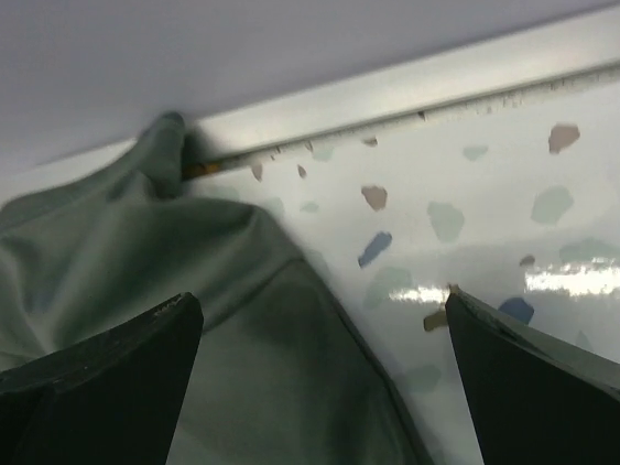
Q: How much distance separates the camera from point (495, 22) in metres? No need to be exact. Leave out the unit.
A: 0.15
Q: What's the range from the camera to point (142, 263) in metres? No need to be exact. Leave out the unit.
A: 0.17
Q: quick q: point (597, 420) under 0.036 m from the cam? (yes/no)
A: no
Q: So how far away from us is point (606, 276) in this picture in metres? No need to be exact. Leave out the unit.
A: 0.13
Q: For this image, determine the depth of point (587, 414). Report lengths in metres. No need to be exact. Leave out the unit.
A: 0.07
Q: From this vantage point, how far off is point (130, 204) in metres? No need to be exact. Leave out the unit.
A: 0.16
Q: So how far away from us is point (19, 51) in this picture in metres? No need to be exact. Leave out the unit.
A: 0.14
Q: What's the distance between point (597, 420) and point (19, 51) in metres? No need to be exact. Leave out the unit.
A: 0.18
